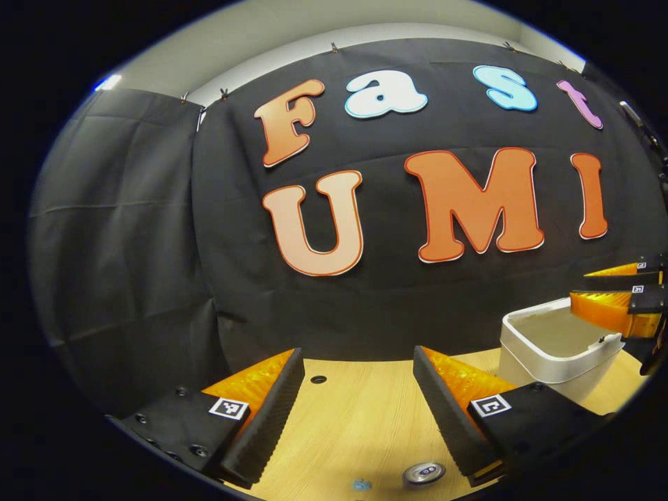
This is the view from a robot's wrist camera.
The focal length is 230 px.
1. What is the distance between the spot at x=486, y=145 and the spot at x=446, y=156, measured point to point, in cm? No need to be exact.
8 cm.
2. The spot at x=486, y=145 or the spot at x=256, y=216, which one's closer?
The spot at x=486, y=145.
3. So how far away from us is the spot at x=446, y=156 in this picture, in cm? No need to be exact.
31 cm.
4. Find out if the spot at x=297, y=284 is farther than 20 cm from the camera
Write 1 for yes and 0 for no.
1
